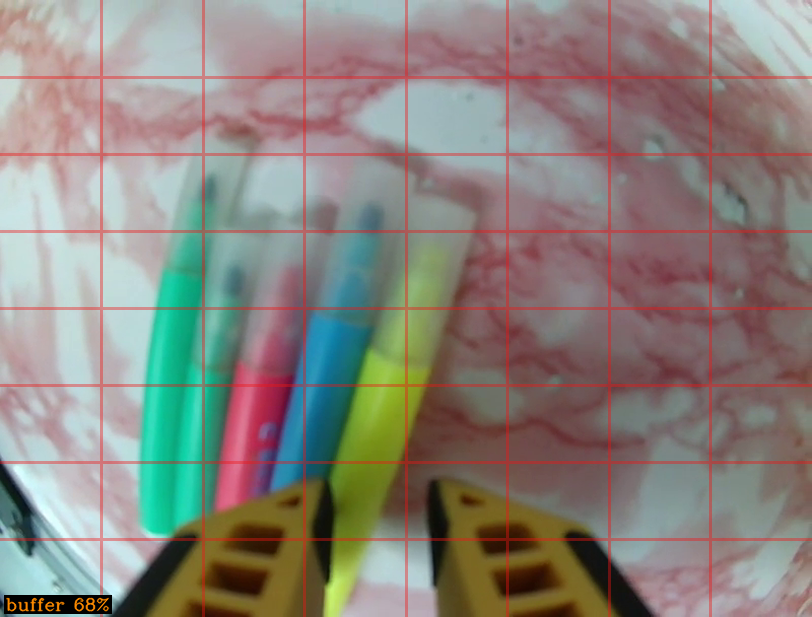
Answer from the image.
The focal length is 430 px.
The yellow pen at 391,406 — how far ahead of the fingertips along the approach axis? 1.3 centimeters
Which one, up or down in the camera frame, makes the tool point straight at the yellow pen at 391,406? up
